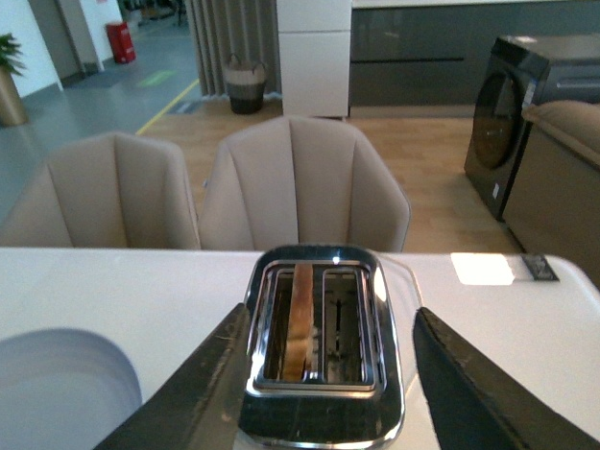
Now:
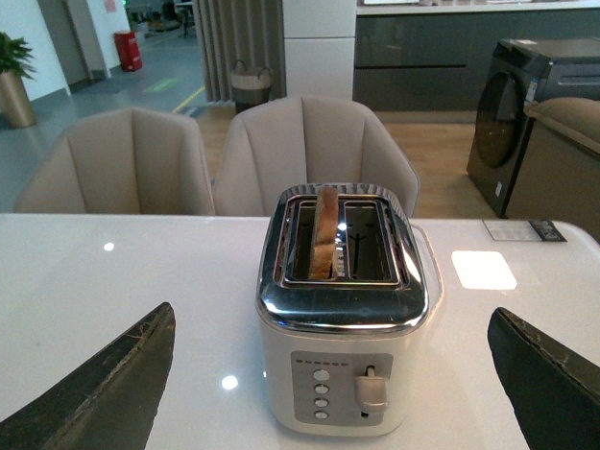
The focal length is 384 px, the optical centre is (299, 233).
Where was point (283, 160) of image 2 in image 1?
[271, 185]
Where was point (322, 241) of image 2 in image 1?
[294, 336]
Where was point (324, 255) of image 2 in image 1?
[296, 351]
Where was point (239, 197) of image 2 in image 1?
[226, 226]
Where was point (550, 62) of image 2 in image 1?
[549, 64]
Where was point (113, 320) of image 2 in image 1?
hidden
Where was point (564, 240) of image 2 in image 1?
[557, 279]
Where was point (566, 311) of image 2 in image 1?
[555, 364]
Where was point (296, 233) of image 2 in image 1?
[271, 312]
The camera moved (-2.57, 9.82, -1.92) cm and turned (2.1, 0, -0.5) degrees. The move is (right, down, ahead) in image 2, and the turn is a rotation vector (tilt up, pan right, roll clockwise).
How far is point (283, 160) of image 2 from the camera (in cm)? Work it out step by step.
In image 1: (271, 185)
Lens distortion: small
Corrected for the turn = (271, 185) rotated by (-2.1, 0, 0.5) degrees = (271, 199)
Disparity in y = 199 - 160 = 39 px
Pixels from centre = 199 - 233 = -34 px
Depth = (focal length × move down - pixels from centre × move ahead) / disparity = (384 × 9.82 - (-34) × (-1.92)) / 39 = (3770.88 - 65.28) / 39 = 3705.6 / 39 = 95.0 cm
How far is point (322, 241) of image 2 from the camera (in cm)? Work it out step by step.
In image 1: (294, 336)
Lens distortion: small
Corrected for the turn = (294, 336) rotated by (-2.1, 0, 0.5) degrees = (293, 351)
Disparity in y = 351 - 241 = 110 px
Pixels from centre = 351 - 233 = 118 px
Depth = (focal length × move down - pixels from centre × move ahead) / disparity = (384 × 9.82 - 118 × (-1.92)) / 110 = (3770.88 - (-226.56)) / 110 = 3997.44 / 110 = 36.3 cm
